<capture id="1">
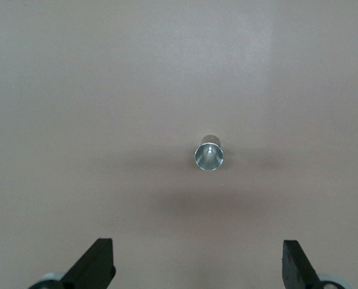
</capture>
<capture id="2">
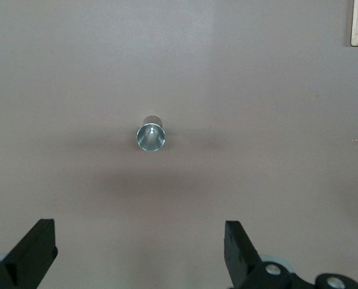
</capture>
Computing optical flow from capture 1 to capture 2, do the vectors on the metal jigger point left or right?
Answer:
Left
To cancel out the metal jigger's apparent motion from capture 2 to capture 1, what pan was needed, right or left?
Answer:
Right
